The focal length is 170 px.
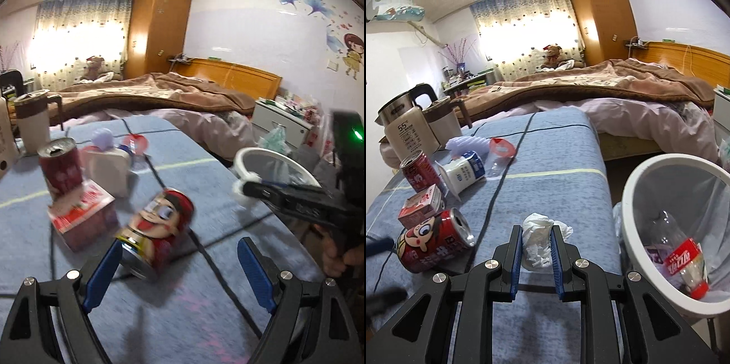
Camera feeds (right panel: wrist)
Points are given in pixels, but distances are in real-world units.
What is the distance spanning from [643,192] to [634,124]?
451mm

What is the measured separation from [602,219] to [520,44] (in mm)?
2826

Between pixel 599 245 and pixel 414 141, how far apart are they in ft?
1.627

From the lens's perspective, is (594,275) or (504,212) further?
(504,212)

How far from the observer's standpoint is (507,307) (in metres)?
0.114

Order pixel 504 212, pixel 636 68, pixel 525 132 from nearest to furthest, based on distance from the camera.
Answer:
pixel 504 212 < pixel 525 132 < pixel 636 68

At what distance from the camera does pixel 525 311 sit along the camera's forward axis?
0.110m

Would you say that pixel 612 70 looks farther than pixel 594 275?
Yes

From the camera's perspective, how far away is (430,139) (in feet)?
1.352

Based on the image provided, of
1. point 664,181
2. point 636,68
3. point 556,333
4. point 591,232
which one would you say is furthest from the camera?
point 636,68

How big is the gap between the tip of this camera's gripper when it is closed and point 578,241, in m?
0.050

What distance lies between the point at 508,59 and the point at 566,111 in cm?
246.5

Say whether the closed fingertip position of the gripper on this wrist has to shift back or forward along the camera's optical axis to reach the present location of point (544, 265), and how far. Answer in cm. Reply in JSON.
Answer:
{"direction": "back", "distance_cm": 1.8}

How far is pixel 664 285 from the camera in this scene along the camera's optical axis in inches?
3.94

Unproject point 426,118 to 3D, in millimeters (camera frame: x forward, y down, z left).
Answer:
(352, -173, 317)

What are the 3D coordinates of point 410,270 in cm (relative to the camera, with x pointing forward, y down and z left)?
(12.2, 9.5, 14.6)

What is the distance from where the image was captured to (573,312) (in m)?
0.105

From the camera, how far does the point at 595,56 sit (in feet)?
5.692

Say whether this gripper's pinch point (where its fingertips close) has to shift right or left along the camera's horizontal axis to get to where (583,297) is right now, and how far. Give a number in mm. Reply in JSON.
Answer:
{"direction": "right", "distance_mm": 26}

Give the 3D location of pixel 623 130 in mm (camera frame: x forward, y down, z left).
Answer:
(586, -195, -285)

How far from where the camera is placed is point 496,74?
220.4 cm

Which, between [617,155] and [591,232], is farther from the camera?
[617,155]

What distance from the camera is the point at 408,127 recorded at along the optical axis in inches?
13.18

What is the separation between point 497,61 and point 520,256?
286.5 cm

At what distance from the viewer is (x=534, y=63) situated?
7.144 ft

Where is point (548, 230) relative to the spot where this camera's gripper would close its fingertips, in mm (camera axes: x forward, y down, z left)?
(-15, -9, -9)

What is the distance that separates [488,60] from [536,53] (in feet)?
2.473
